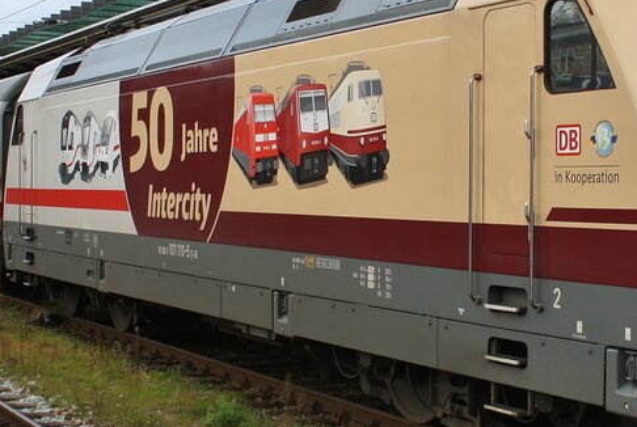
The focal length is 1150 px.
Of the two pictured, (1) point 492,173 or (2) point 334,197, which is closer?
(1) point 492,173

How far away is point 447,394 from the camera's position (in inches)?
324

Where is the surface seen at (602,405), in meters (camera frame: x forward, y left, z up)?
(6.40, -1.59, -1.08)

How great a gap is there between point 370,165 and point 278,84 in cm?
152

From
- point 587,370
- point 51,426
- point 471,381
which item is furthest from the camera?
point 51,426

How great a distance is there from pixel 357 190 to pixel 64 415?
11.8 ft

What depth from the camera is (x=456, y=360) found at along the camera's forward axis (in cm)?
761

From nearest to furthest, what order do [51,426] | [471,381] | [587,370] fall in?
[587,370], [471,381], [51,426]

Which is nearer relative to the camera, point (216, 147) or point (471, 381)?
point (471, 381)

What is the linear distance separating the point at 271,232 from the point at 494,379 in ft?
10.2

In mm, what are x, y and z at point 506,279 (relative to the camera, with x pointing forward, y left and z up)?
(7165, -1182, -414)

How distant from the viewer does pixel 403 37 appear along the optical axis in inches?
319

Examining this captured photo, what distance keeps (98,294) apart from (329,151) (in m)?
6.71

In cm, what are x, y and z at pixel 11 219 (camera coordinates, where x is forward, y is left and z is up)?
(1675, 440, -8)

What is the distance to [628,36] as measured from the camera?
6278mm

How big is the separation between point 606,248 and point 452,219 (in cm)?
142

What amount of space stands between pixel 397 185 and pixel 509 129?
130 centimetres

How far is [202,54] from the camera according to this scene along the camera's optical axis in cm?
1119

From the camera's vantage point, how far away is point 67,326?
1581 centimetres

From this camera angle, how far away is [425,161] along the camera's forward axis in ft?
25.9

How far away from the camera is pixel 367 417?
941cm

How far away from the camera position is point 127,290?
13.0 m

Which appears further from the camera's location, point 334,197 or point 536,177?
point 334,197
